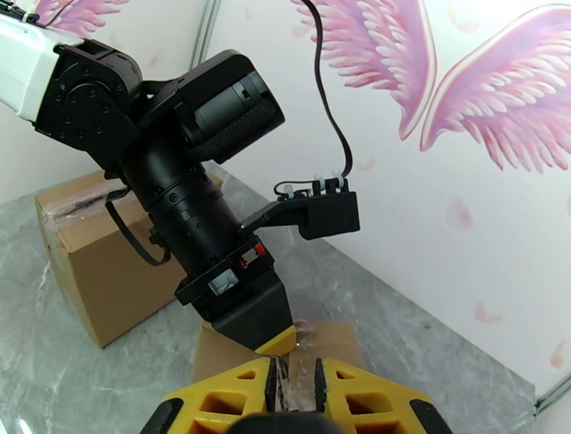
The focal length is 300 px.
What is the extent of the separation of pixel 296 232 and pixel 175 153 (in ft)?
1.528

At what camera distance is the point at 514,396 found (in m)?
0.376

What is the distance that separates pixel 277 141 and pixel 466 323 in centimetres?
55.7

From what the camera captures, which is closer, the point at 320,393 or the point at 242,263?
the point at 320,393

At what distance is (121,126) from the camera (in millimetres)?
145

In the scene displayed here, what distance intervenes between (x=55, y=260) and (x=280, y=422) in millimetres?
351

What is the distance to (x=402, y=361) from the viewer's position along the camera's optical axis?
42.3cm

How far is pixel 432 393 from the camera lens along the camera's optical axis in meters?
0.375

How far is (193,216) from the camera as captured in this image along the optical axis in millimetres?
188

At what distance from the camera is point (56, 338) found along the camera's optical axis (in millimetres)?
269

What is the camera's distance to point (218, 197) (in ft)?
0.674

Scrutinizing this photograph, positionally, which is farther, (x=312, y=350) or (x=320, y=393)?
(x=312, y=350)

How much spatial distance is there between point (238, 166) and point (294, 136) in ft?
0.632

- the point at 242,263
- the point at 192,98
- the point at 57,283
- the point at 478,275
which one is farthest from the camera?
the point at 478,275

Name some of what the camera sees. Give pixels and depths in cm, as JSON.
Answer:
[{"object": "carton", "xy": [100, 263], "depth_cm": 25.1}]

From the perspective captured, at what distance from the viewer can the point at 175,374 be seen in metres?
0.310

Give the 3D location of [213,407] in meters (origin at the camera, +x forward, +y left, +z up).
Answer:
(0.064, 0.021, -0.049)

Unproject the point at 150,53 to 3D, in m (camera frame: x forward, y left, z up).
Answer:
(0.606, 0.365, 0.417)
